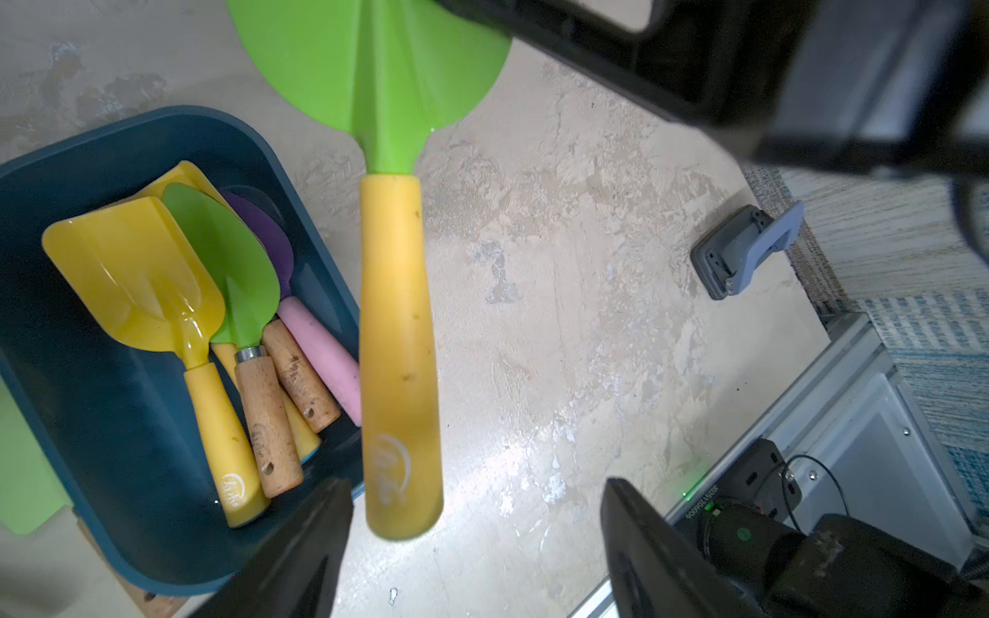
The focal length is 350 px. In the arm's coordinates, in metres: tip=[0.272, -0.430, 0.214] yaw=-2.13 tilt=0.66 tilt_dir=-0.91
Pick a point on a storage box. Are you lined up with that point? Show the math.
Storage box: pixel (81, 428)
Where the gripper would land if lowered straight down: (417, 401)
Offset right in the image ≈ -0.189 m
Offset up in the image ≈ -0.003 m
Image right, in the arm's axes = (cos(yaw), sin(yaw)) = (cos(-2.13), sin(-2.13)) = (-0.531, -0.848)
Image up, in the arm's axes = (-sin(yaw), cos(yaw)) = (0.848, -0.531)
Move = offset right × image right + offset up × image up = -0.189 × (-0.531, -0.848) + (-0.003) × (0.848, -0.531) = (0.098, 0.162) m
Goal = tip + move = (0.272, -0.430) + (0.098, 0.162) = (0.370, -0.268) m
Length of the move = √(0.098² + 0.162²) = 0.189 m
Lined up (within 0.02 m)? 0.189 ≥ 0.02, so no
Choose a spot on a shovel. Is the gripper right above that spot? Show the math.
Shovel: pixel (399, 268)
Where the gripper would land if lowered straight down: (417, 401)
Offset right in the image ≈ -0.023 m
Offset up in the image ≈ 0.059 m
Image right, in the arm's axes = (cos(yaw), sin(yaw)) = (cos(-2.13), sin(-2.13)) = (-0.531, -0.848)
Image up, in the arm's axes = (-sin(yaw), cos(yaw)) = (0.848, -0.531)
Move = offset right × image right + offset up × image up = -0.023 × (-0.531, -0.848) + 0.059 × (0.848, -0.531) = (0.062, -0.012) m
Goal = tip + move = (0.272, -0.430) + (0.062, -0.012) = (0.334, -0.442) m
Length of the move = √(0.062² + (-0.012)²) = 0.063 m
Lined up (within 0.02 m)? 0.063 ≥ 0.02, so no
